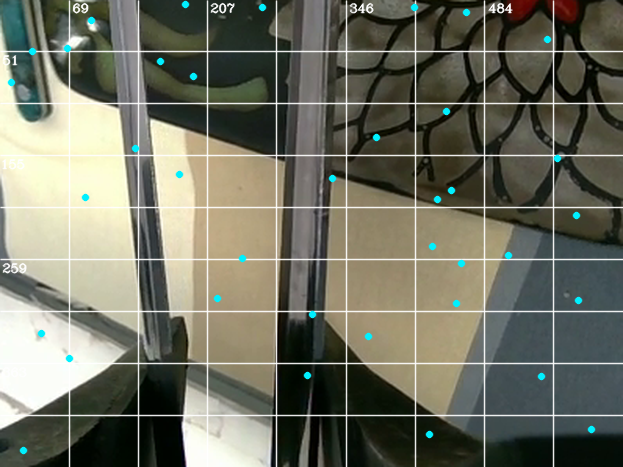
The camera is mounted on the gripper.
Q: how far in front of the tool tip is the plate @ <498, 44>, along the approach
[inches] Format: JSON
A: {"result_in": 2}
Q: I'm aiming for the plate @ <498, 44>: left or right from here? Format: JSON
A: {"result": "right"}
